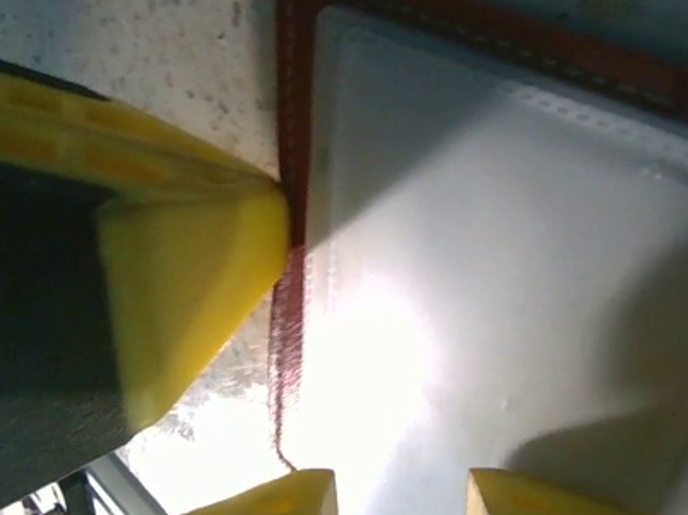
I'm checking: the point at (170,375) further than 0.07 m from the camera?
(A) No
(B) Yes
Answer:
(B) Yes
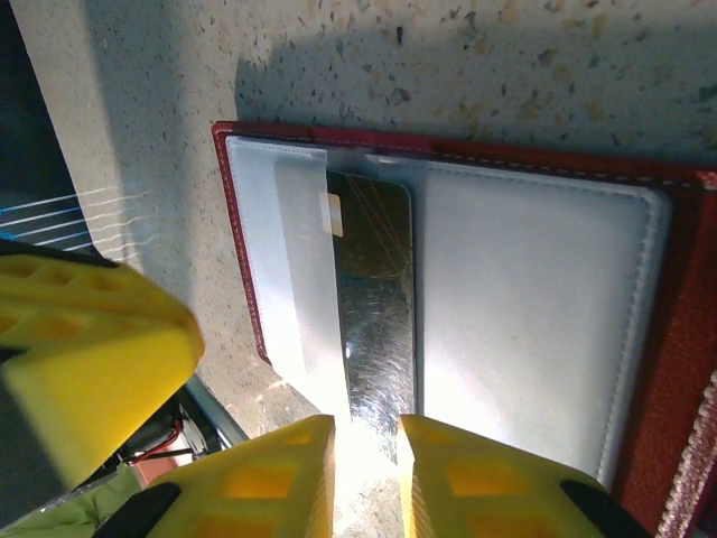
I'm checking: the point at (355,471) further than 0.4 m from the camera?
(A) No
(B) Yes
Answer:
(A) No
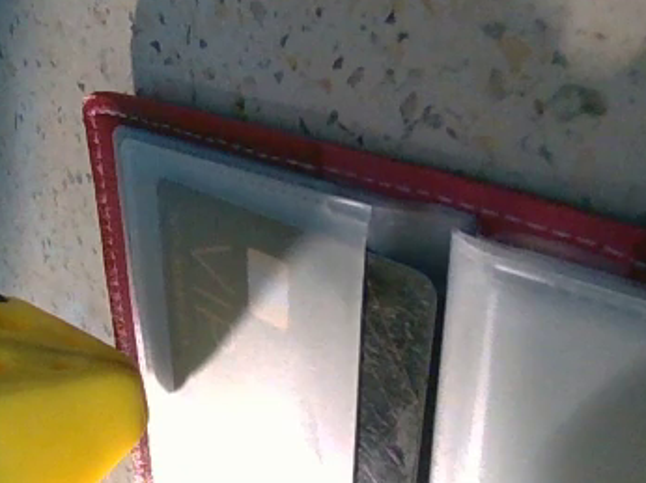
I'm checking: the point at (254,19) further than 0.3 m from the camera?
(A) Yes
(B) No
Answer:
(B) No
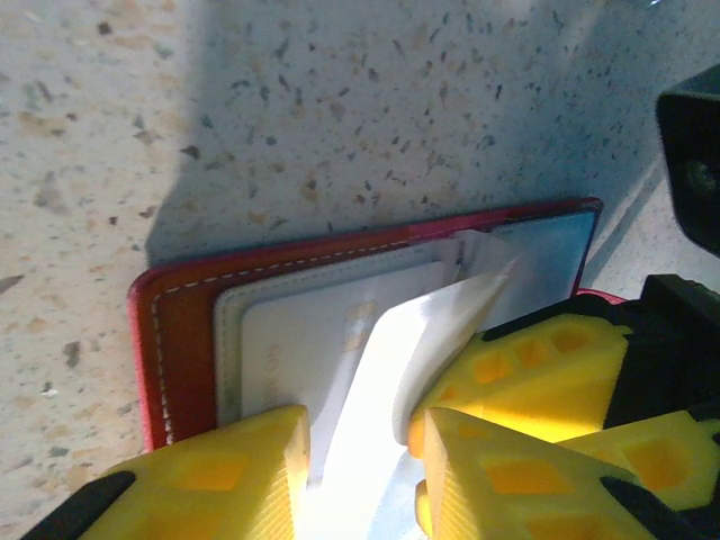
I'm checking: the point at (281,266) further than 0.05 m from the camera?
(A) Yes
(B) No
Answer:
(A) Yes
